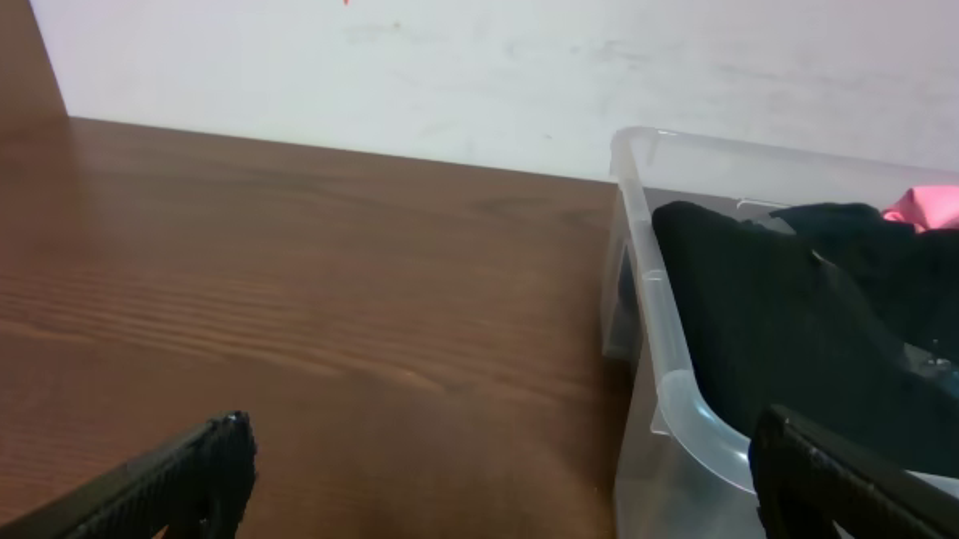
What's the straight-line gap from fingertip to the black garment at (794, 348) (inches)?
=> approx. 5.1 inches
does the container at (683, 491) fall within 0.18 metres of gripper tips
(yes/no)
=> yes
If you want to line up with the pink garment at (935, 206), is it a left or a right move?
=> right
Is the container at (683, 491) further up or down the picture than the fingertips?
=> down
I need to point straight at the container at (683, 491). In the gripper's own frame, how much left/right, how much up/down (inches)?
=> right: 2.5 inches / down: 2.9 inches
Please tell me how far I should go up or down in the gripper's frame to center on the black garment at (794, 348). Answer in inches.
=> down: 1.4 inches
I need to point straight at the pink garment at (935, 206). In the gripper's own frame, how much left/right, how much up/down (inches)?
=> right: 9.9 inches / down: 1.3 inches
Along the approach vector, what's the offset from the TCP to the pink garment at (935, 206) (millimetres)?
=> approx. 203 millimetres
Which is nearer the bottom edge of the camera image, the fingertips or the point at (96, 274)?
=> the fingertips
